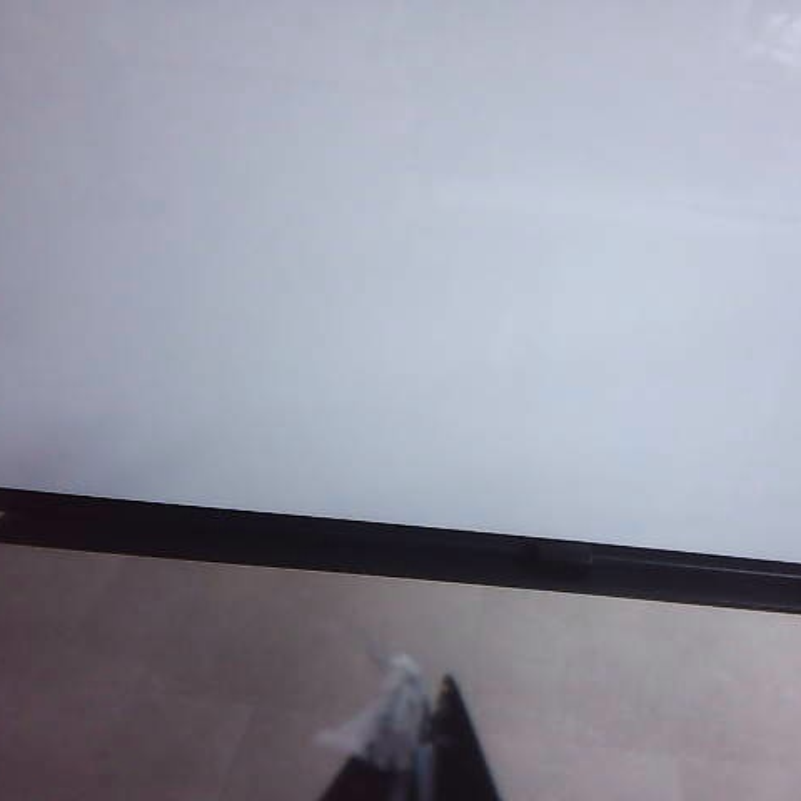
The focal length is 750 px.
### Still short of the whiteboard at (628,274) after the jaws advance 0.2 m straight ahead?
Yes.

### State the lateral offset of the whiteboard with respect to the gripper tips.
Around 0.067 m right.

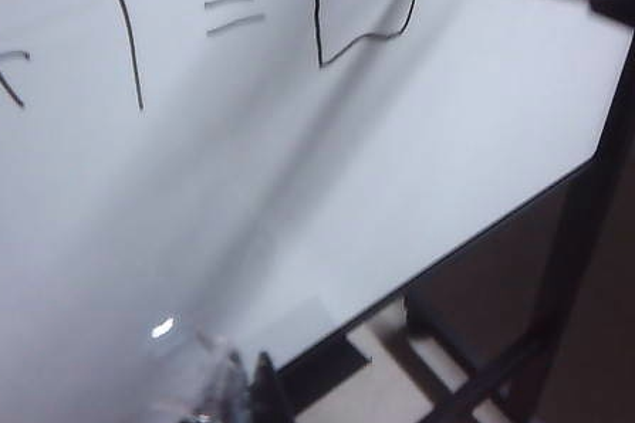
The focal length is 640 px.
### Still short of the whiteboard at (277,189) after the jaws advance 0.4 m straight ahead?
No.

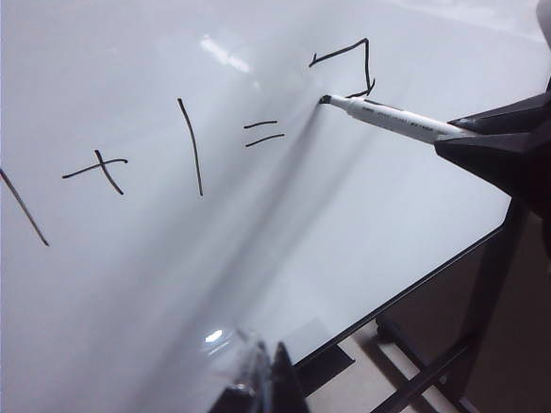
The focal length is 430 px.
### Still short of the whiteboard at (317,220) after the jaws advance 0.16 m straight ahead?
Yes.

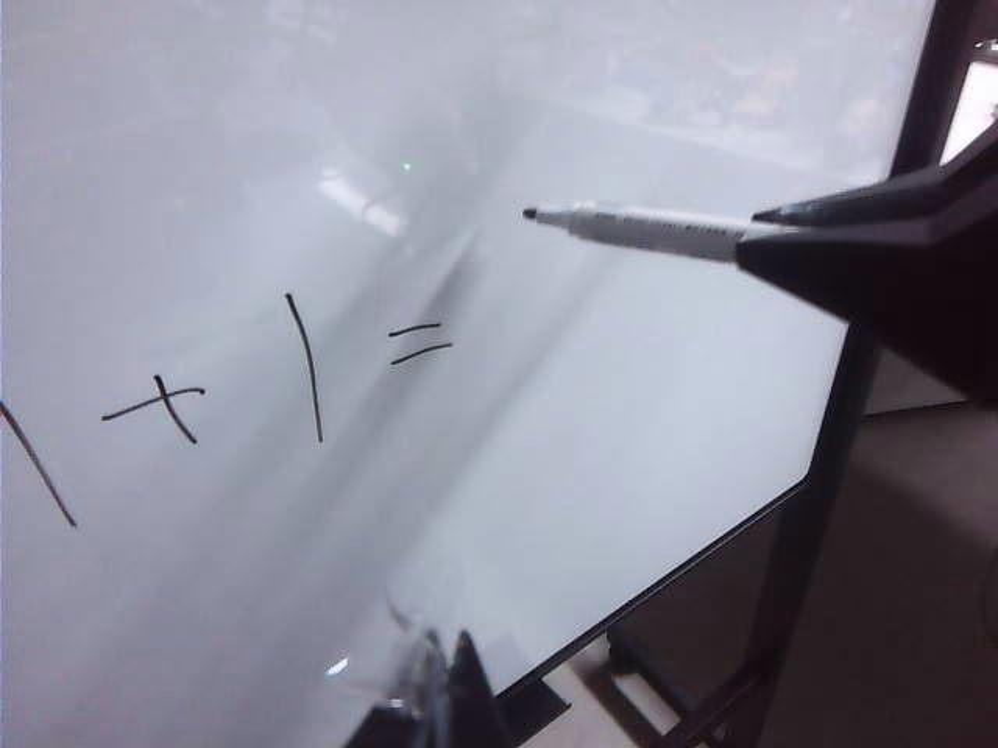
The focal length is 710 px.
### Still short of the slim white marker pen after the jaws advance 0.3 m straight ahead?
No.

